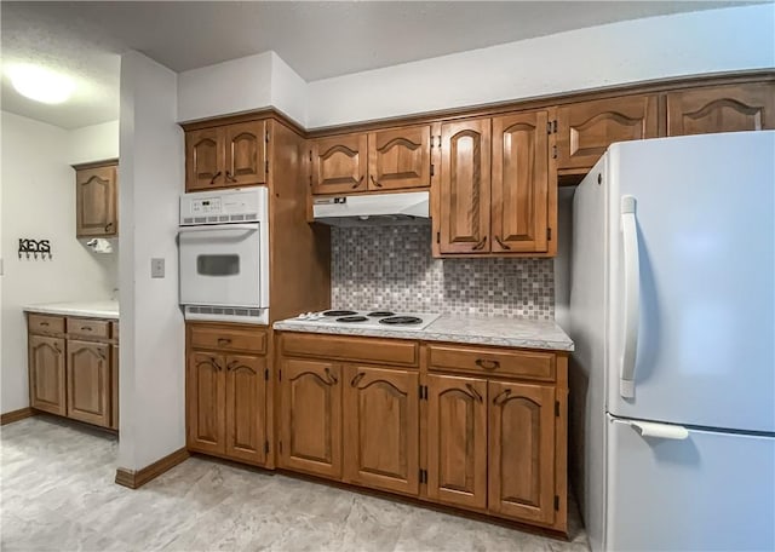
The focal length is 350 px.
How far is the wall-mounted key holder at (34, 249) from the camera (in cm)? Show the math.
Endpoints: (17, 249), (51, 249)
True size ≈ 28.3 cm
Apparent size = 51 − 17 = 34 px
Distance from the camera = focal length × true size ÷ apparent size = 350 × 28.3 ÷ 34 = 291.3 cm
